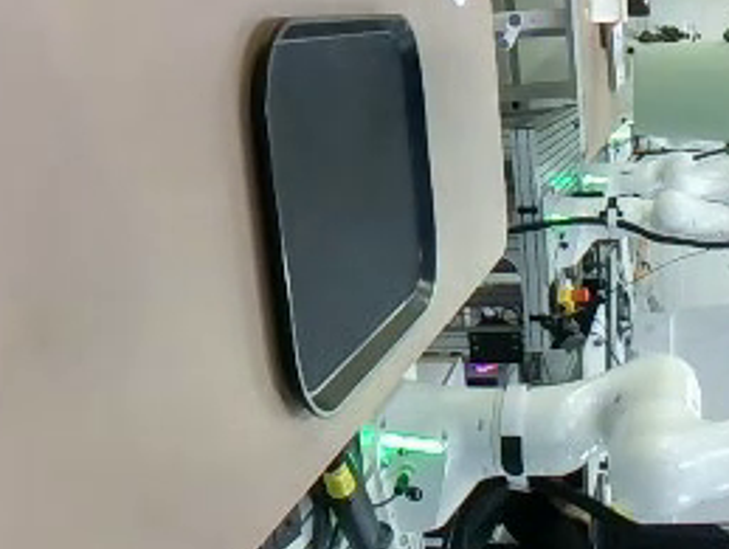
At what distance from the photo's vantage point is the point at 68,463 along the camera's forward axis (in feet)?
1.401

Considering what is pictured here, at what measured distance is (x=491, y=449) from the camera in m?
1.213

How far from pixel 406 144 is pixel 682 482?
1.706ft

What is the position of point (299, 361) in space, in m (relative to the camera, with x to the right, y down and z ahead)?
(-0.041, 0.054, 0.631)

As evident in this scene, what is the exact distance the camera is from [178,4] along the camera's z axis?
50.3 cm

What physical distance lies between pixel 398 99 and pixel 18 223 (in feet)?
1.534

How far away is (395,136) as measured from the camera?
0.807 meters

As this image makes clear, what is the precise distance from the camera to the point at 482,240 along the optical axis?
1115mm

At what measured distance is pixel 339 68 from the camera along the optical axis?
0.696 metres

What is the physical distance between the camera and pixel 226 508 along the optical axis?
566mm

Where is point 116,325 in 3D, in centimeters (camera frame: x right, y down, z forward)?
(-11.5, 2.3, 46.4)

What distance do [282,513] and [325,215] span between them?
0.197 m

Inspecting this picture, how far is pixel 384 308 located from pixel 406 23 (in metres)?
0.230

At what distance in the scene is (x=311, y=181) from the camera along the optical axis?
657 mm

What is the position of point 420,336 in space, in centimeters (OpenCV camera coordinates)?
(4.9, 5.5, 89.8)

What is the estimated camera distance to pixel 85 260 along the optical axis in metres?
0.440
